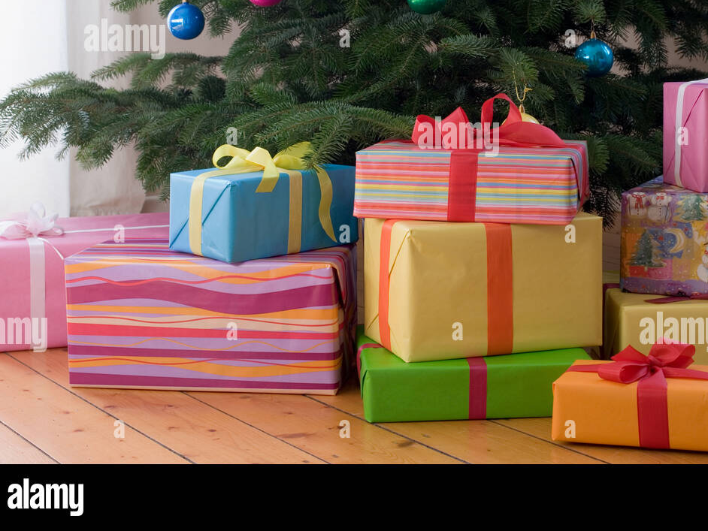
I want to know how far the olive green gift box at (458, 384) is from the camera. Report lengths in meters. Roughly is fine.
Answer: about 1.8 metres
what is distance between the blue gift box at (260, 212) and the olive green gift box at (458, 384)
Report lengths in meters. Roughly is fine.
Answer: about 0.4 metres
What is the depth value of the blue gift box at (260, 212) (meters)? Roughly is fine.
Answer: about 1.9 metres
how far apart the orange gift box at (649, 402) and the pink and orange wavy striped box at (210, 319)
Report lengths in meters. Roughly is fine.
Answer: about 0.6 metres
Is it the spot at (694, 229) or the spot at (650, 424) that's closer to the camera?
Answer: the spot at (650, 424)
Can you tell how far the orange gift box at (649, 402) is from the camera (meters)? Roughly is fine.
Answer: about 1.7 metres
